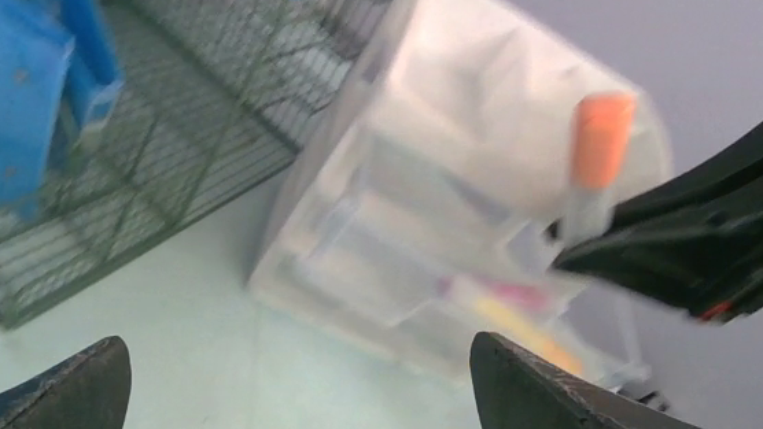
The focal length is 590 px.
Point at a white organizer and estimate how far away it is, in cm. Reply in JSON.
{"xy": [409, 254], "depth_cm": 40.2}
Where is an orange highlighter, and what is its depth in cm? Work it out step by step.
Location: (603, 118)
Opposite edges: (571, 164), (618, 173)
Size in the image = √((618 − 571)² + (173 − 164)²) = 48 px
True size ≈ 2.3 cm
Depth = focal length × true size / size in the image = 590 × 2.3 / 48 = 28.3 cm
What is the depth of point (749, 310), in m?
0.309
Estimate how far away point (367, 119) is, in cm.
39.0
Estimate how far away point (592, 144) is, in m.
0.273
